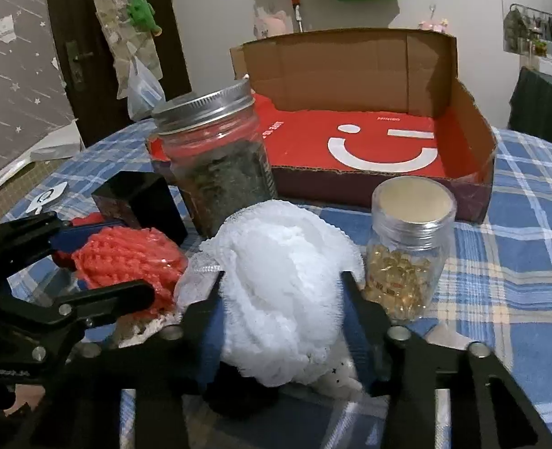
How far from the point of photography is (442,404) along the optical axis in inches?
3.81

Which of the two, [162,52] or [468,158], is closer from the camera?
[468,158]

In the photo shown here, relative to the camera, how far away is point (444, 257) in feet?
0.385

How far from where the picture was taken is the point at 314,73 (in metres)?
0.411

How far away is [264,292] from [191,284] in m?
0.036

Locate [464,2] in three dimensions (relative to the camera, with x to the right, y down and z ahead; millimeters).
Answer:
(781, -903, 678)

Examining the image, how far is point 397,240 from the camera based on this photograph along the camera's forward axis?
11.2 centimetres

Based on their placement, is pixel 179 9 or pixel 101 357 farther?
pixel 179 9

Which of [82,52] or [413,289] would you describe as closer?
[413,289]

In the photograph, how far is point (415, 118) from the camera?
37.0cm

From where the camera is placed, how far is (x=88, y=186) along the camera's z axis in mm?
388

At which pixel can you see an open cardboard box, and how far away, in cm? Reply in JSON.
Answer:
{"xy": [376, 145], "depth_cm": 31.6}

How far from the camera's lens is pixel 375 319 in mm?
85

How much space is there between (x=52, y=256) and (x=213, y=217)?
201 millimetres

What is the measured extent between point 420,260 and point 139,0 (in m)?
1.622

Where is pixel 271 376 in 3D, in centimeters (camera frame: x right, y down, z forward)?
(-0.2, 6.1, 10.1)

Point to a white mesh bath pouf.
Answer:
(281, 290)

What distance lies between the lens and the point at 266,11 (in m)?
1.102

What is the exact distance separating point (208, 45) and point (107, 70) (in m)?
0.611
